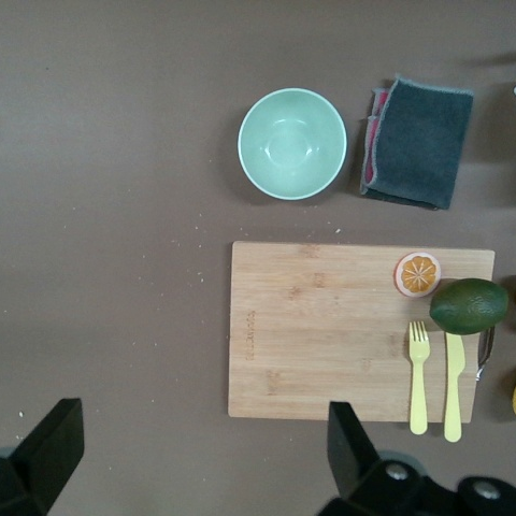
[request] how wide the orange slice at (417, 273) is, in centimeters? Leave out the unit.
[reply] 5.6
[request] how wide the grey cloth at (414, 149) is, in centimeters? Leave out the unit.
[reply] 11.0
[request] Give me the depth of the cutting board at (321, 316). (in centimeters) Leave out the unit.
[reply] 53.4
[request] Distance from the orange slice at (417, 273) to the cutting board at (321, 316), in centimeters? Leave out the unit.
[reply] 13.0
